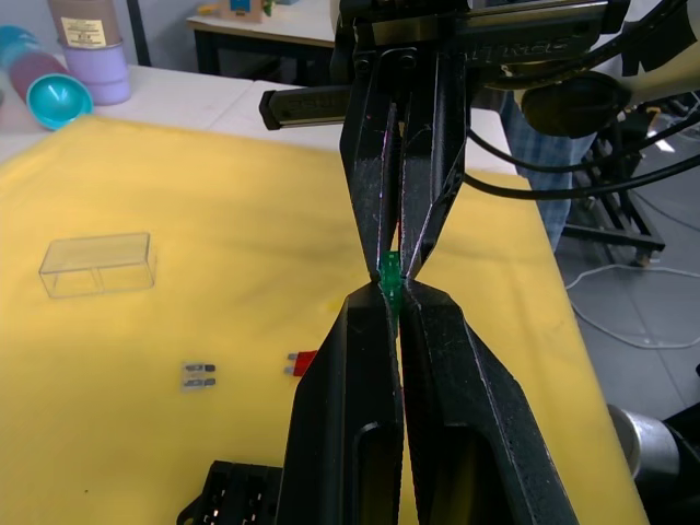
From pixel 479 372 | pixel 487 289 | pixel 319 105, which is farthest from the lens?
pixel 487 289

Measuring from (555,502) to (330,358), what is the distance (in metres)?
0.04

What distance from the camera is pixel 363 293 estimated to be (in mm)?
84

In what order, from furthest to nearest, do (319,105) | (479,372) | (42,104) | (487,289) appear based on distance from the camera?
(42,104)
(487,289)
(319,105)
(479,372)

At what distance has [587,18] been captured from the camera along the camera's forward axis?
0.12 m

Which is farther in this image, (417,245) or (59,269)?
(59,269)

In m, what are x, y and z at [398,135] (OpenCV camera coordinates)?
(0.011, -0.032, 0.112)

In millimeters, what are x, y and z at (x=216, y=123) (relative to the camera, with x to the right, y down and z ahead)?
(-191, -185, 590)

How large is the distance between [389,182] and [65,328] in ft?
0.86

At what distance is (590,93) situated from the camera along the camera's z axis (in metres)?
0.22

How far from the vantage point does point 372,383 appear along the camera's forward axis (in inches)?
2.46

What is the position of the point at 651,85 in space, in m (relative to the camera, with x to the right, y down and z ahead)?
(0.153, -0.089, 0.222)

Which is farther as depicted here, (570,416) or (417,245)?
(570,416)

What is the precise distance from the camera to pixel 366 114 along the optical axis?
11.2cm

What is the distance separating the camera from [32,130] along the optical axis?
51.8 cm

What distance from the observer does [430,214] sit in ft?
0.31

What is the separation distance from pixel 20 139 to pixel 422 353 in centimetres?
61.0

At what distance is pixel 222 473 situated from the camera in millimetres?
182

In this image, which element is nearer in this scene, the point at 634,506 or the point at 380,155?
the point at 380,155

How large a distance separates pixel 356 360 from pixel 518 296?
0.948 feet

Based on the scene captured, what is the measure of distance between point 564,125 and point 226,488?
247 mm

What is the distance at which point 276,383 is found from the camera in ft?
0.81

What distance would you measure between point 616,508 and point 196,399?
0.733ft
